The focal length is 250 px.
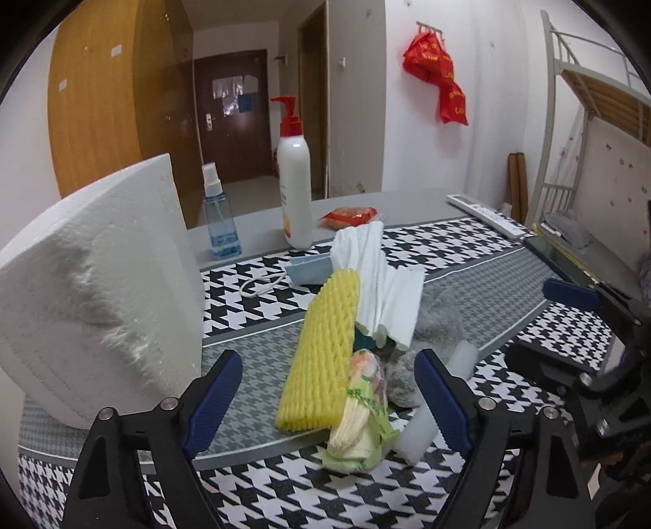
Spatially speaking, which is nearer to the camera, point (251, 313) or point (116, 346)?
point (116, 346)

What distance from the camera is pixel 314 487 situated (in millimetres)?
118

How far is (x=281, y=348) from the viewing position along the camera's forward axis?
208 mm

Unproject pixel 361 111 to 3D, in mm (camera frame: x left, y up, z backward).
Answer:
(-207, 1060, -1276)

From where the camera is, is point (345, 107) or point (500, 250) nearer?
point (500, 250)

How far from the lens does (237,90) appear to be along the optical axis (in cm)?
254.2

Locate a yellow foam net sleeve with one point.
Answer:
(322, 350)

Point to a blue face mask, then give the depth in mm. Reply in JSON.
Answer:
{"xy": [309, 271], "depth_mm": 260}

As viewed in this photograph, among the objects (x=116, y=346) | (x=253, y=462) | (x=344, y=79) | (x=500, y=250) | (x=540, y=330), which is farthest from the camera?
(x=344, y=79)

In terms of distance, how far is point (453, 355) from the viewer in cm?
17.8

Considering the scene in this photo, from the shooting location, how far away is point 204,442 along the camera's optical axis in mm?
64

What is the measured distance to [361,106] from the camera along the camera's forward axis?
1.260 meters

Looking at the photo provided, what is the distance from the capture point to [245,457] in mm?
132

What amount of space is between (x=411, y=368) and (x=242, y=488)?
141 millimetres

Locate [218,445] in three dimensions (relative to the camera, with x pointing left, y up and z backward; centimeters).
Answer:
(7.6, -11.4, -13.7)

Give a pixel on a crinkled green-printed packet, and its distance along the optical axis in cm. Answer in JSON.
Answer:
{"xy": [362, 415], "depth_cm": 12.4}

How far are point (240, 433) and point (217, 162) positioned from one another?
3771 millimetres

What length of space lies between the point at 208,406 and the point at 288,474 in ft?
0.314

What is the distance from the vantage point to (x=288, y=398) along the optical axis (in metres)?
0.138

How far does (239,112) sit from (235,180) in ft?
3.427
